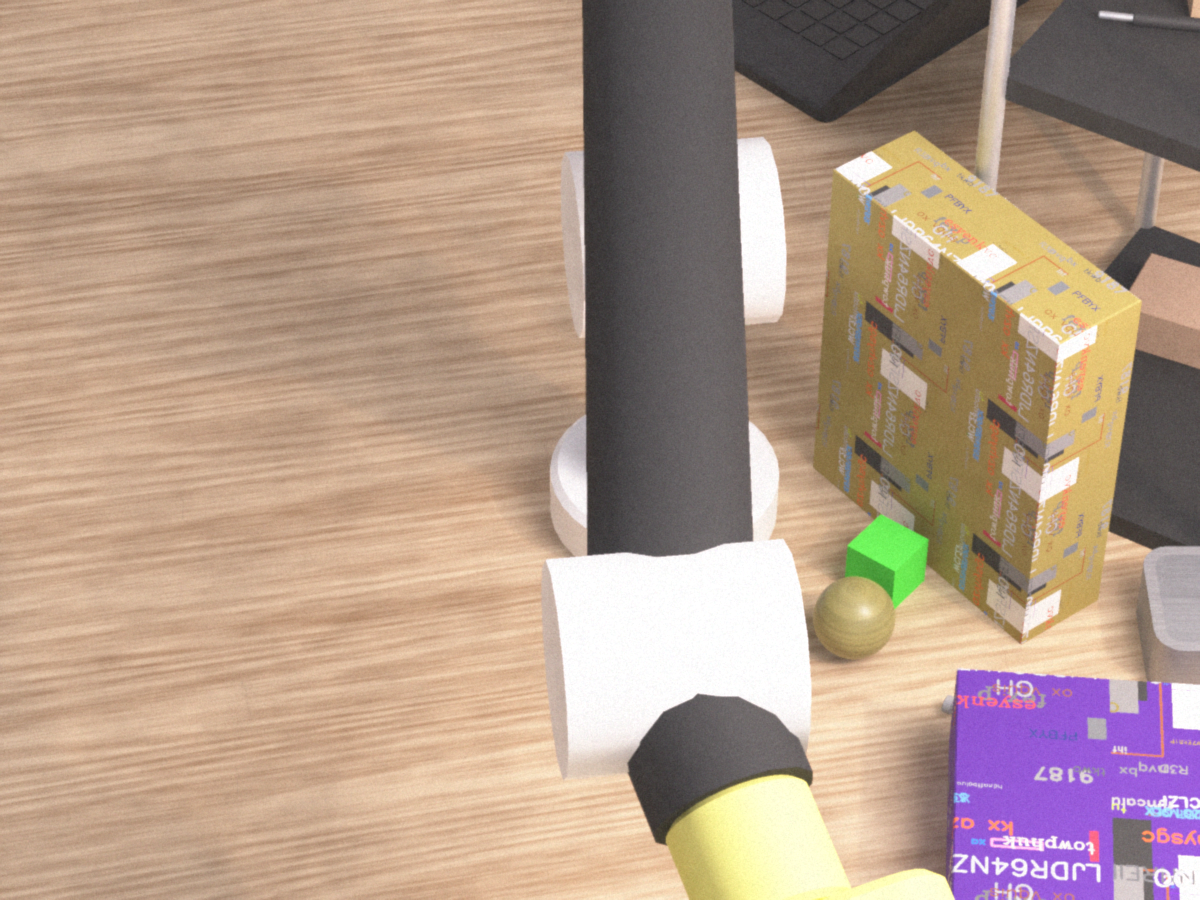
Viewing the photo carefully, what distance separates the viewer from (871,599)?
1843 mm

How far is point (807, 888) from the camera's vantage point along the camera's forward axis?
1.447 m

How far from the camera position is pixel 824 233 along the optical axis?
2.123 m

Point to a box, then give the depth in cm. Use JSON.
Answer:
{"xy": [972, 382], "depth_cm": 181.0}

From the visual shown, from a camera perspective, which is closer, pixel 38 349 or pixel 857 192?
pixel 857 192

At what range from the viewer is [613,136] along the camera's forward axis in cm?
164.5

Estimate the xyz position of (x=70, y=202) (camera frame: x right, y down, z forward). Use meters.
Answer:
(-0.315, -0.147, 2.138)

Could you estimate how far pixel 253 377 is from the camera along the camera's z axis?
202.5 centimetres

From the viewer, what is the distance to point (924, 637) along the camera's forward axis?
188.0 cm

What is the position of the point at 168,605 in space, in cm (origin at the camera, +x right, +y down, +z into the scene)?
(-22.7, 8.2, 189.3)

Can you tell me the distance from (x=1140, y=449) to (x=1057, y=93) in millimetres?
266

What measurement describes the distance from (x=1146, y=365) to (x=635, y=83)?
480 millimetres

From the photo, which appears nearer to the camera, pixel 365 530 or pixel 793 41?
pixel 365 530

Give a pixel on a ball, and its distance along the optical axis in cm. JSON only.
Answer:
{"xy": [854, 617], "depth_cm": 183.9}

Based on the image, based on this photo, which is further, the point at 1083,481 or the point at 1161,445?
the point at 1161,445

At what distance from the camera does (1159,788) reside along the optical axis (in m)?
1.730

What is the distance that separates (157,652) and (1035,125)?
0.671 meters

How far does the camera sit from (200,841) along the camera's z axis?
177.3cm

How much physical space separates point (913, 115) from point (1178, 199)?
0.568ft
